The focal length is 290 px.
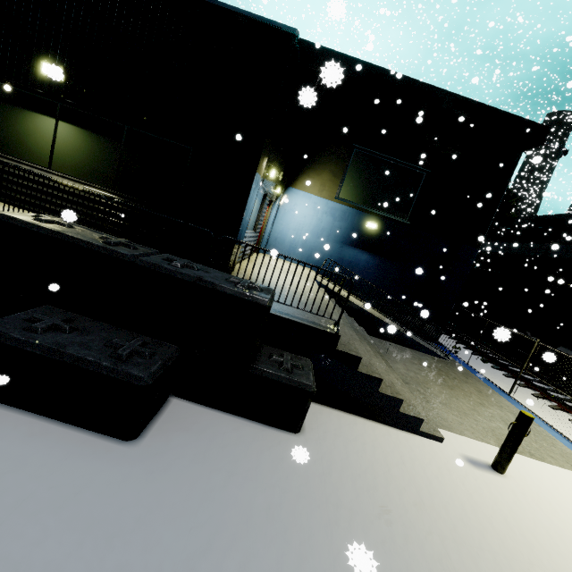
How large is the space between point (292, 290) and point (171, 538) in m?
5.69

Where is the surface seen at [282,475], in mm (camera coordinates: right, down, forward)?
(-38, 2301, 3465)

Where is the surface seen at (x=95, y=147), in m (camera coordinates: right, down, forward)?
(-4.21, -3.07, 6.31)

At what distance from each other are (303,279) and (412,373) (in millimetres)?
4647

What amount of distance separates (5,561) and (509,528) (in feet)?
17.8

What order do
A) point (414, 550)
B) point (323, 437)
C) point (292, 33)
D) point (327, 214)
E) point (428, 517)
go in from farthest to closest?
point (327, 214) > point (292, 33) > point (323, 437) > point (428, 517) > point (414, 550)

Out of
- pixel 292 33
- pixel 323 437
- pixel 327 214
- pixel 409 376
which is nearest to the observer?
pixel 323 437

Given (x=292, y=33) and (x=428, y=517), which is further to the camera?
(x=292, y=33)

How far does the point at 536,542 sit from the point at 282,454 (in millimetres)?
3492

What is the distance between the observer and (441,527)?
347 cm

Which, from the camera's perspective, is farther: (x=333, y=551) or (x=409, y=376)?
(x=409, y=376)

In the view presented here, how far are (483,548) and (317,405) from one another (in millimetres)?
2699

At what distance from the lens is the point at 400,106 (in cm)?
1335

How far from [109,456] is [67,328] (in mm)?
1575

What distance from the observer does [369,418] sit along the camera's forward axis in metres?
5.28

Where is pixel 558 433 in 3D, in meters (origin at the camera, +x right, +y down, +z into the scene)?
(7.67, 4.14, 8.06)

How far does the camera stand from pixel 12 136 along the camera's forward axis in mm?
6316

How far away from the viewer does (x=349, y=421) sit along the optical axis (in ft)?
16.5

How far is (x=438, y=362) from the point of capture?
36.6 feet

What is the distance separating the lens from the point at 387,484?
152 inches

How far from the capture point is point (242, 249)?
8.97 meters

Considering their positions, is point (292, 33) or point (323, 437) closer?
point (323, 437)

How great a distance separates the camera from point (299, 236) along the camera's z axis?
14570 millimetres
